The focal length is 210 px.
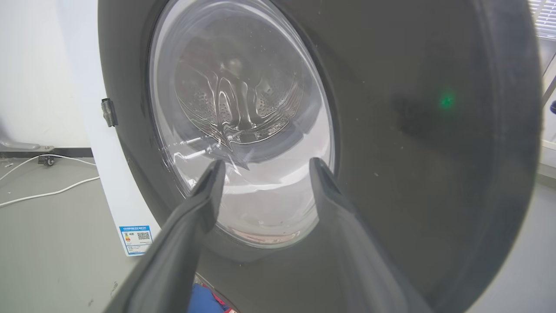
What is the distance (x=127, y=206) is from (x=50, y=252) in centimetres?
34.9

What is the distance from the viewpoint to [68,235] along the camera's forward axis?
2.046 ft

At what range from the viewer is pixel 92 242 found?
0.61 metres

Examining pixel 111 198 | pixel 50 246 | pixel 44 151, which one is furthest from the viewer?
pixel 44 151

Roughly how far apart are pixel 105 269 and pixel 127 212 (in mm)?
214

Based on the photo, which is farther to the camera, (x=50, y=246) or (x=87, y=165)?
(x=87, y=165)

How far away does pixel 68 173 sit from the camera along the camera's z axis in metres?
0.87

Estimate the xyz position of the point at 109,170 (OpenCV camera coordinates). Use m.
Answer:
(-0.344, 0.041, 0.433)

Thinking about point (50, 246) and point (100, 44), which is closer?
point (100, 44)

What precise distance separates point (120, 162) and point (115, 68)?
212mm

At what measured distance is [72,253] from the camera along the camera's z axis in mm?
577

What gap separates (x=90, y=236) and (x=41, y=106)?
0.62m

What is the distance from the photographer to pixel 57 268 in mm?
535

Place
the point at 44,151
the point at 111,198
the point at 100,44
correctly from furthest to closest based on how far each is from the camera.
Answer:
the point at 44,151 > the point at 111,198 > the point at 100,44

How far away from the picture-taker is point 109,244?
61.7 centimetres

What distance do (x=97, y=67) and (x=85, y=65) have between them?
20 millimetres

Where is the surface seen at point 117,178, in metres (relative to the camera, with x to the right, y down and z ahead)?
(-0.337, 0.059, 0.445)

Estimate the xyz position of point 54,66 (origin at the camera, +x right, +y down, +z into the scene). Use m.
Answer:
(-0.837, -0.319, 0.763)

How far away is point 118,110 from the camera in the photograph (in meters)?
0.34

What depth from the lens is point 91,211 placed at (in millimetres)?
716

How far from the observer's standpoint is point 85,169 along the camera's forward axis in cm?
90.1

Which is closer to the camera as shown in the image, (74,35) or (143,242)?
(74,35)
